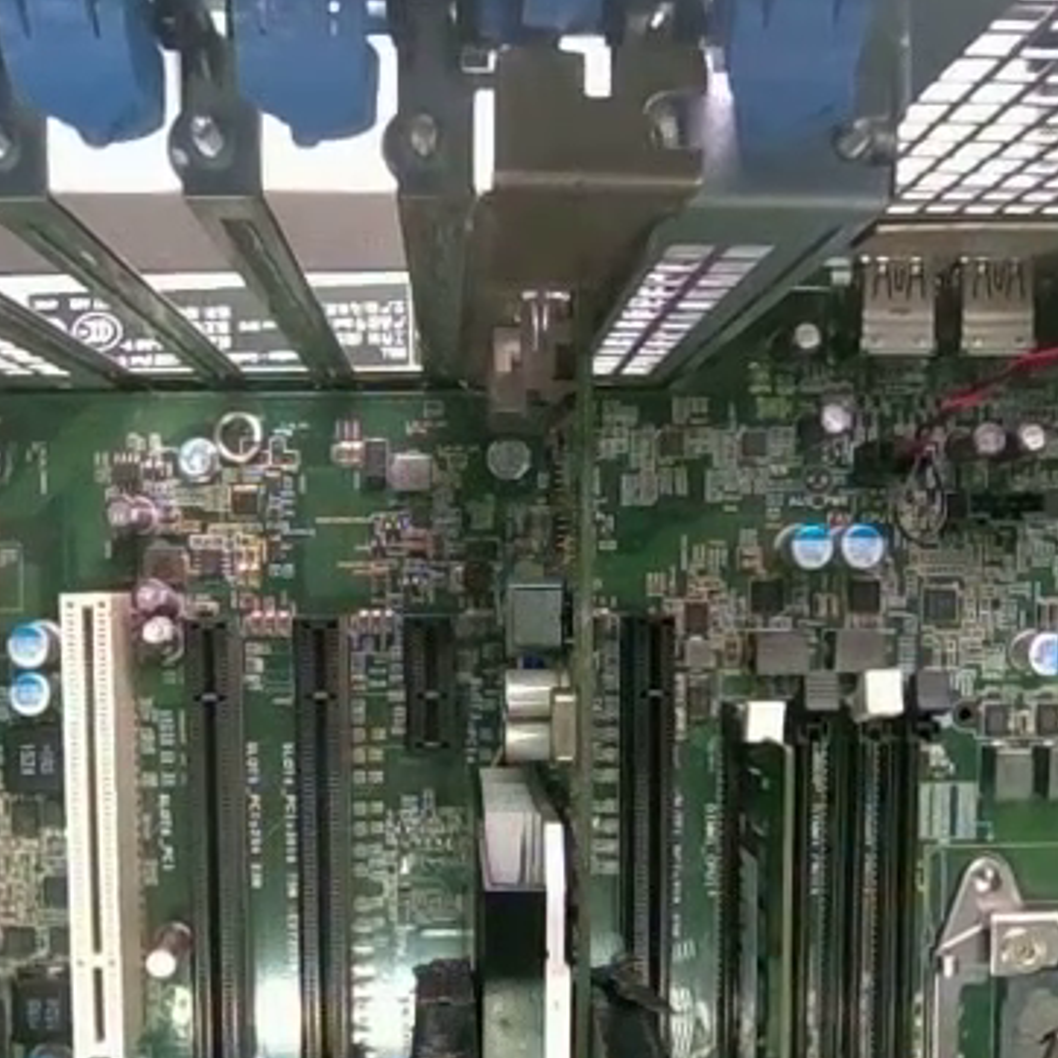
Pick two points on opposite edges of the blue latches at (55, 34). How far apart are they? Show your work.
Real span ≈ 1.3 cm
Opposite edges: (3, 47), (151, 12)
Span in pixels = √((151 − 3)² + (47 − 12)²) = 152 px
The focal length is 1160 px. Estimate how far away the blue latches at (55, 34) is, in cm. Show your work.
Distance from the camera = focal length × real span / span in pixels = 1160 × 1.3 / 152 = 9.9 cm
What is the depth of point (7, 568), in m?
0.216
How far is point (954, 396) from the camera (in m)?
0.203
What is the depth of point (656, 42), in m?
0.106
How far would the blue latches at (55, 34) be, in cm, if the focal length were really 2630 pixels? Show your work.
Distance from the camera = focal length × real span / span in pixels = 2630 × 1.3 / 152 = 22.5 cm
